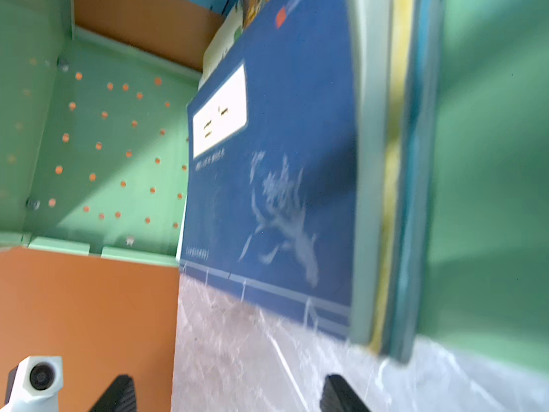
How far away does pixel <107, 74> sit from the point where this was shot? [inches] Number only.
12.4

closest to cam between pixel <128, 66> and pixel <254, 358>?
pixel <128, 66>

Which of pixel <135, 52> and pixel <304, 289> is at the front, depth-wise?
pixel <304, 289>

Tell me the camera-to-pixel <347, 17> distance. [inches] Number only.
4.5

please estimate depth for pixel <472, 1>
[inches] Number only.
4.3

